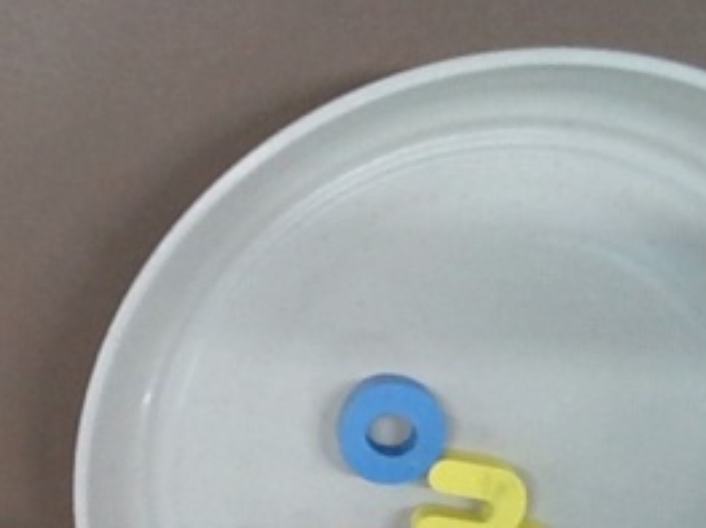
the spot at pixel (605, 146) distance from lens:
0.24 m
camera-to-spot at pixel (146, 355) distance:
0.23 m
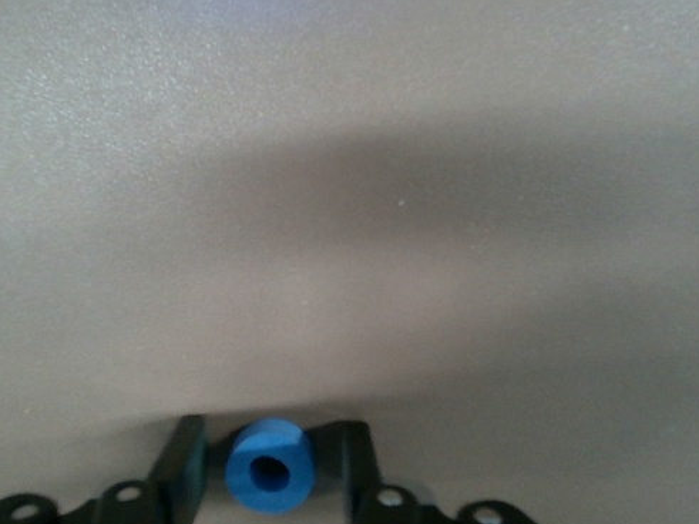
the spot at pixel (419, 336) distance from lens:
0.15 m
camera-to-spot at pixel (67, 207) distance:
0.14 m
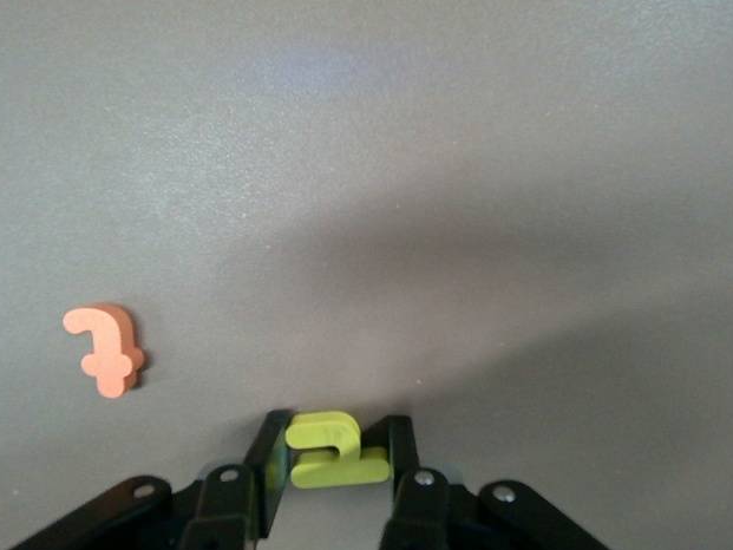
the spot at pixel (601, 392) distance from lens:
0.15 m
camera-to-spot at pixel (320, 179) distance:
0.14 m
